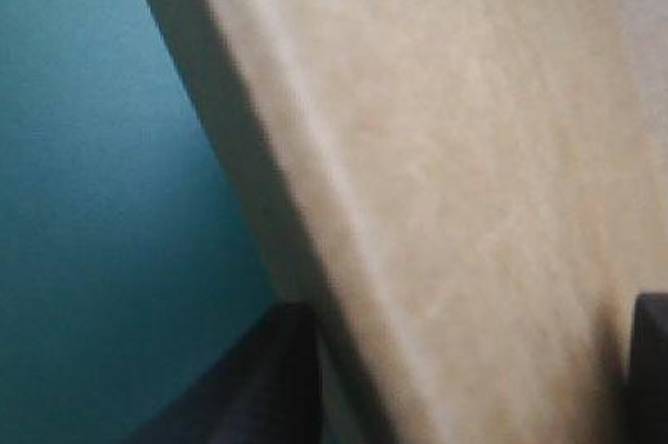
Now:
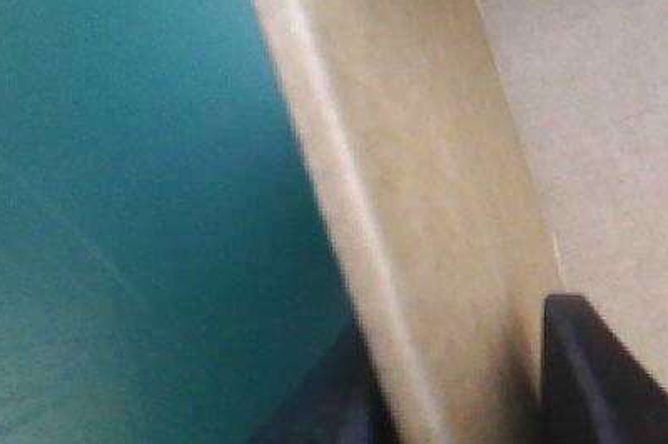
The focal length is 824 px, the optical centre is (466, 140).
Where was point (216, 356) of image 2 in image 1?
[74, 351]
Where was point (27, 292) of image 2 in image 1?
out of view
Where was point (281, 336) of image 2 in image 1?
[134, 328]
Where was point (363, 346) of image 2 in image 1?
on the gripper
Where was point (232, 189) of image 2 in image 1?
[86, 204]
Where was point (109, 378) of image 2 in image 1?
out of view
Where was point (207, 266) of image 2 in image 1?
[64, 272]
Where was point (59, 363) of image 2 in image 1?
out of view
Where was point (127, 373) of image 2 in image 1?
out of view
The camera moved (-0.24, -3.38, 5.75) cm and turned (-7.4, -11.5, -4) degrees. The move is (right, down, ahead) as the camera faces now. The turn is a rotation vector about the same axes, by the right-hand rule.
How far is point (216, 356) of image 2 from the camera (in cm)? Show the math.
Same point in image 1: (74, 351)
Lens distortion: small
Without the rotation = (74, 351) rotated by (7.4, 11.5, 4) degrees = (259, 210)
Disparity in y = 210 − 356 = -146 px
Pixels from centre = 210 − 140 = 70 px
Depth = (focal length × move down − pixels from centre × move ahead) / disparity = (824 × (-3.38) − 70 × 5.75) / (-146) = (-2785.12 − 402.5) / (-146) = -3187.62 / (-146) = 21.8 cm
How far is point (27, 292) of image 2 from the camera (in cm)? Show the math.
Same point in image 1: out of view, so can't triangulate
Depth by eye ≈ 21.2 cm
